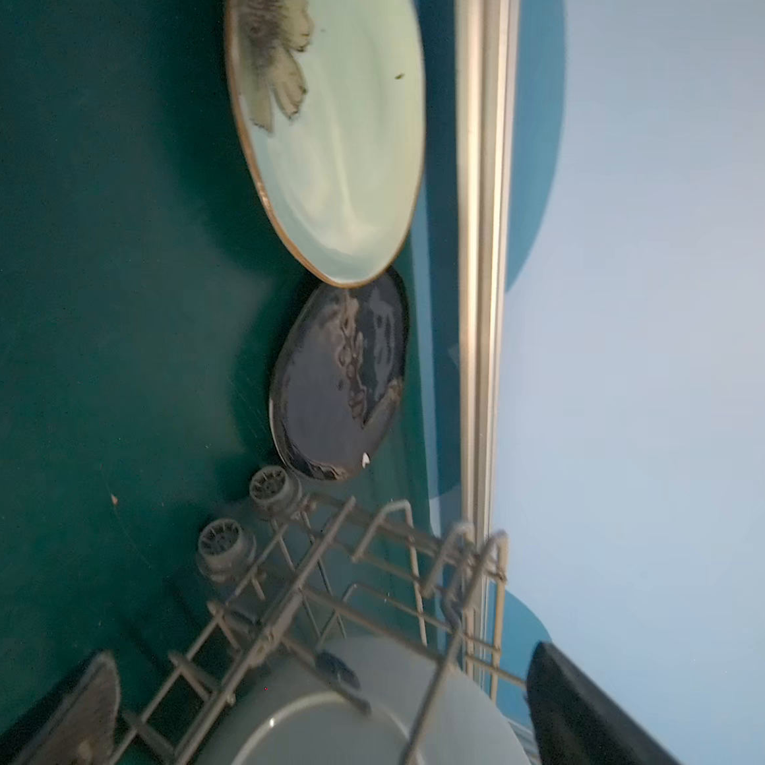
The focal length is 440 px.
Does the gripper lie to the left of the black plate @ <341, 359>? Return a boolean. true
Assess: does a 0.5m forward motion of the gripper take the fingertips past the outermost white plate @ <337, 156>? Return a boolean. true
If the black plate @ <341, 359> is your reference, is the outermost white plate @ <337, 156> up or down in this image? up
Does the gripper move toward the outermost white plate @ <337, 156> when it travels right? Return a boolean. true
